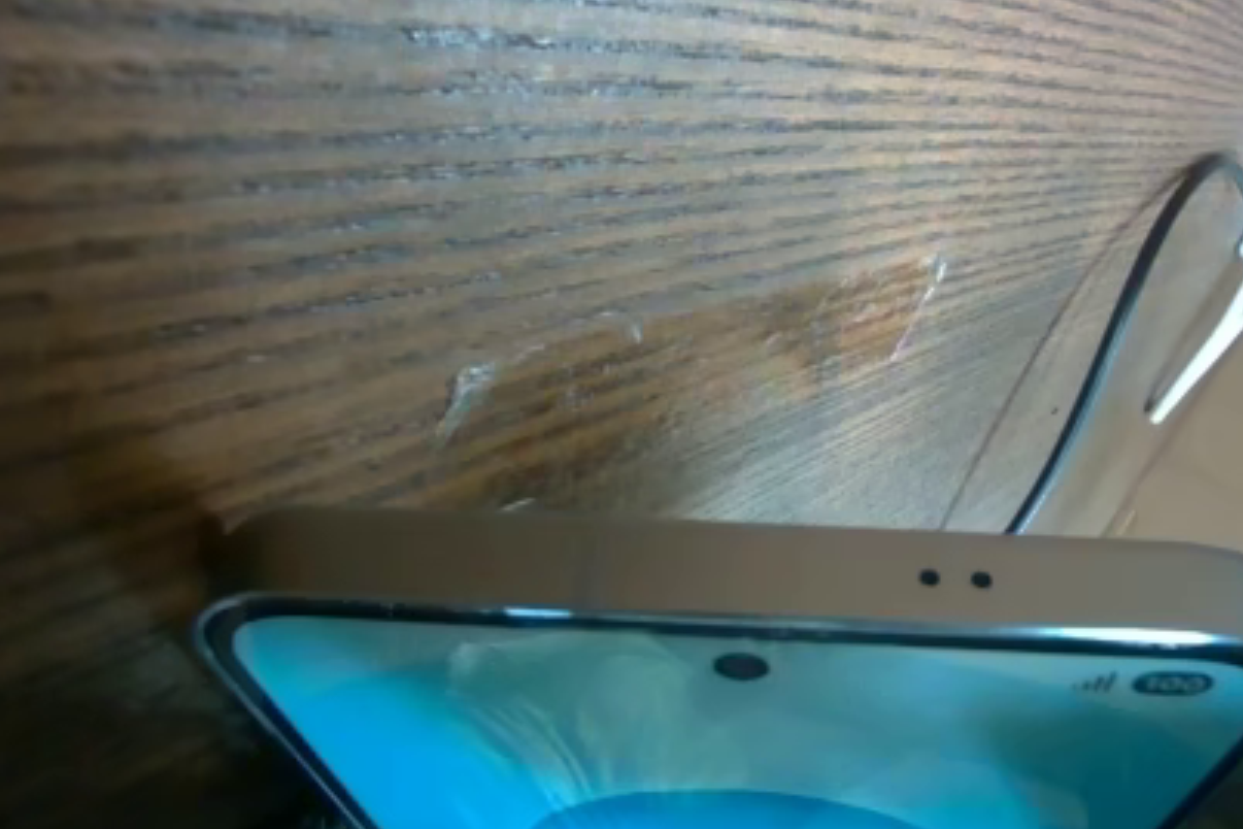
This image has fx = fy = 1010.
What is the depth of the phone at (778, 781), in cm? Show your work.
Physical size ~ 7.1 cm
Opposite edges: (301, 761), (1200, 800)
Size in the image = sqrt((1200 - 301)**2 + (800 - 761)**2) = 900 px
Distance from the camera = focal length * physical size / size in the image = 1010 * 7.1 / 900 = 8.0 cm
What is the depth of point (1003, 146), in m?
0.140
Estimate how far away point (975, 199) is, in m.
0.143
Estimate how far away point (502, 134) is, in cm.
6.7
